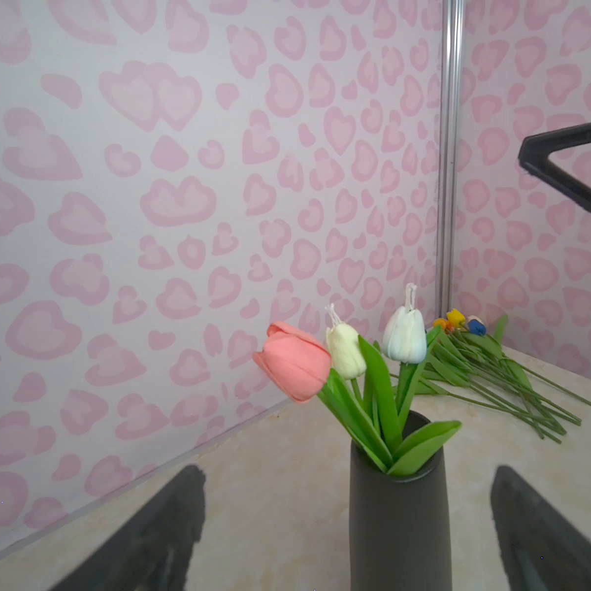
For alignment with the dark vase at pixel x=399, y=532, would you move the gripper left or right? Right
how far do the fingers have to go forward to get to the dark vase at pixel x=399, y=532 8 centimeters
